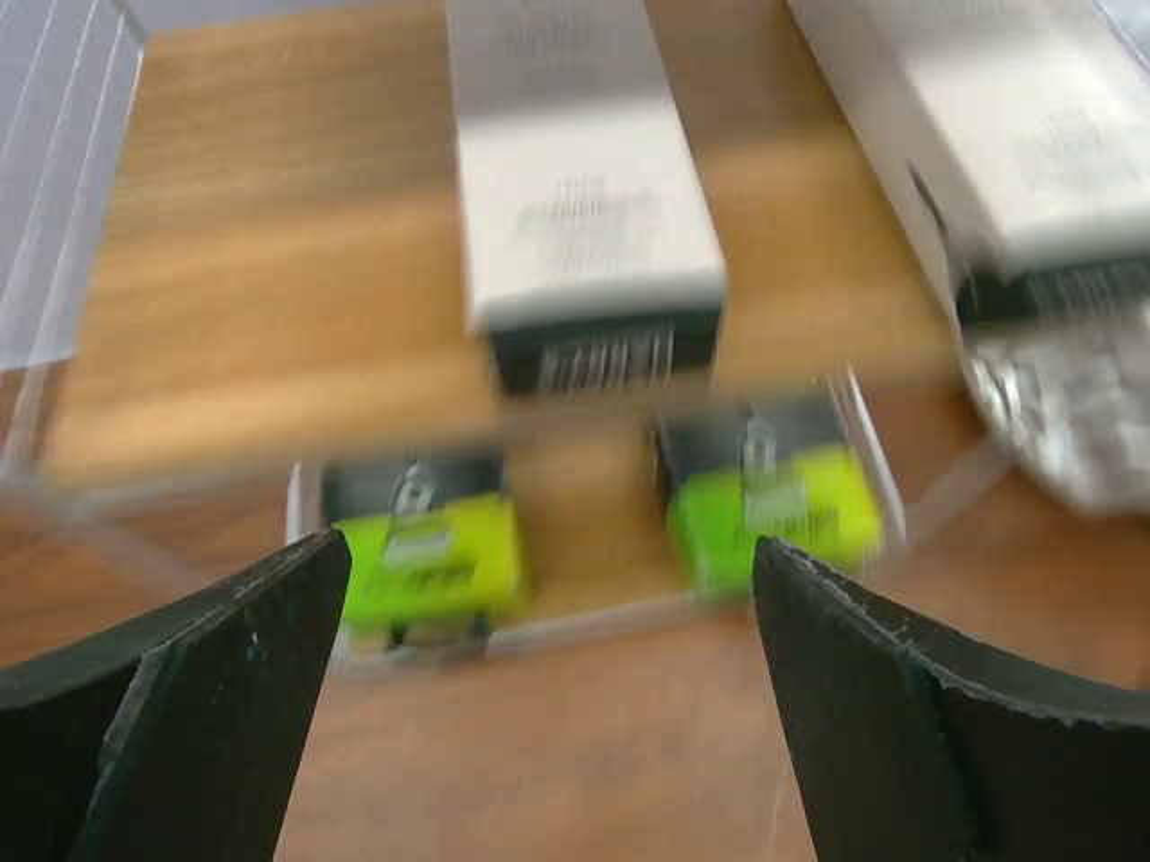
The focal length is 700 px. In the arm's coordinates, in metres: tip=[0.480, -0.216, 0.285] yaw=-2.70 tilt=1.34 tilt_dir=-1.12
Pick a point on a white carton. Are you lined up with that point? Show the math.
White carton: at (597, 273)
Spot straight below the gripper: (588, 711)
Error right in the image ≈ 0.012 m
Error up in the image ≈ 0.054 m
Image right, in the arm's axes = (cos(yaw), sin(yaw)) = (cos(-2.70), sin(-2.70)) = (-0.904, -0.427)
Image up, in the arm's axes = (-sin(yaw), cos(yaw)) = (0.427, -0.904)
Move = error right * image right + error up * image up = 0.012 * (-0.904, -0.427) + 0.054 * (0.427, -0.904) = (0.012, -0.054) m
Goal = tip + move = (0.480, -0.216) + (0.012, -0.054) = (0.492, -0.270) m
Length of the move = sqrt(0.012^2 + (-0.054)^2) = 0.055 m
Lined up (within 0.02 m)? 0.055 >= 0.02, so no
